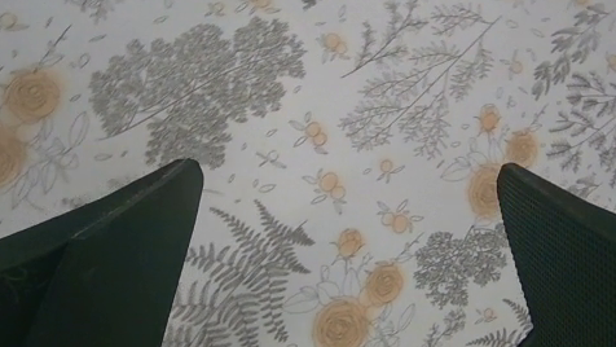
The floral cloth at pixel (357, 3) — how far ahead of the fingertips along the approach axis? -> 199 mm
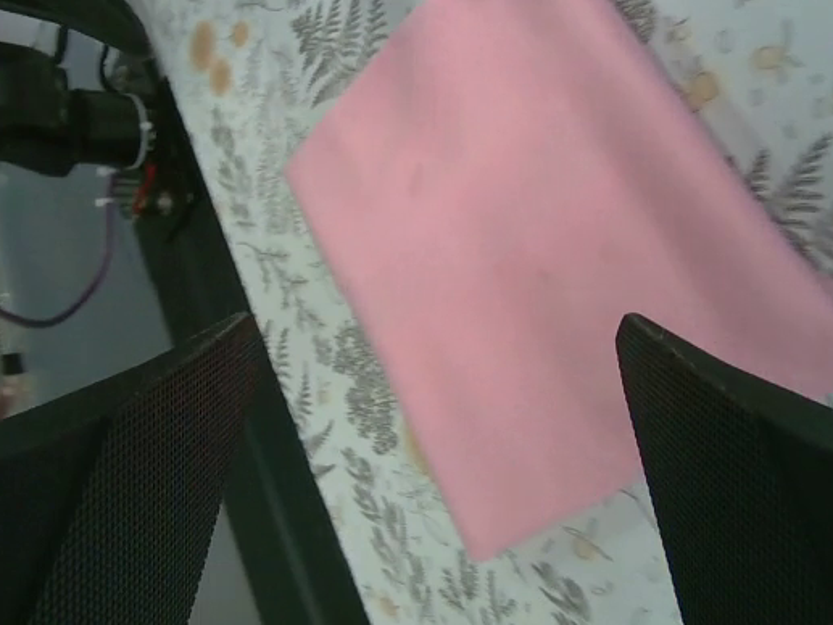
The pink cloth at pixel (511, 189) — how far ahead of the fingertips along the approach axis? -> 117 mm
